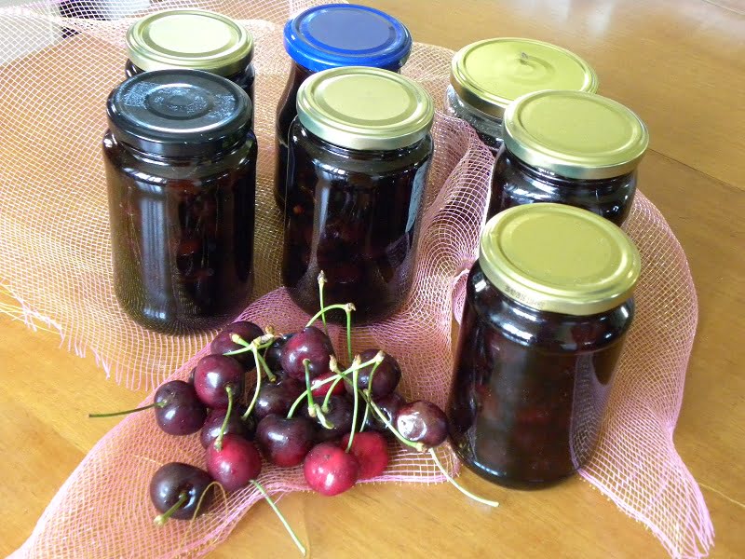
Let me know whether the jar filled with cherry preserve @ (x=539, y=341) is farther from the camera than 100 cm.
no
How far is the dark red cherry @ (x=180, y=487) from where the picture was taken? [centimetres] Roughly is fine. Leave out the unit.
55
From the camera, how far is the gold jar lid @ (x=559, y=259)? [centimetres] Roughly is fine. Leave out the unit.
54
